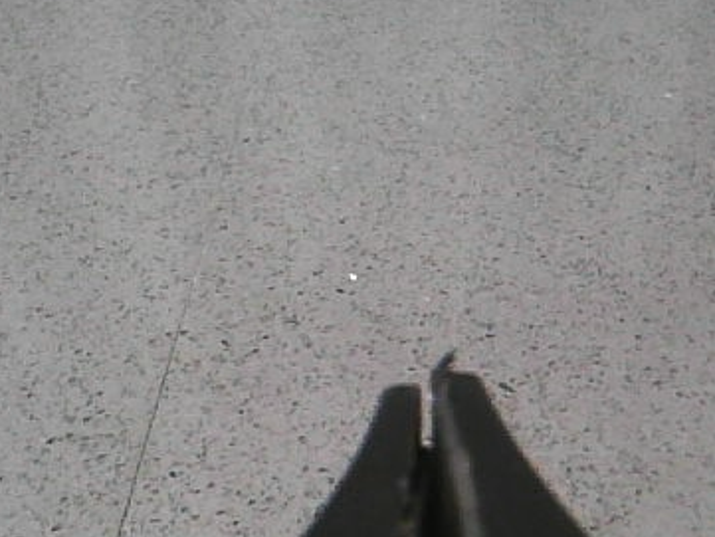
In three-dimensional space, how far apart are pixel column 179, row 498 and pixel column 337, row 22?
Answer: 313 mm
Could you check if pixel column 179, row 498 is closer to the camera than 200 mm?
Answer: no
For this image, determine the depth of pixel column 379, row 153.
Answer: 458 mm
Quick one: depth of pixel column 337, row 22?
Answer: 550 mm
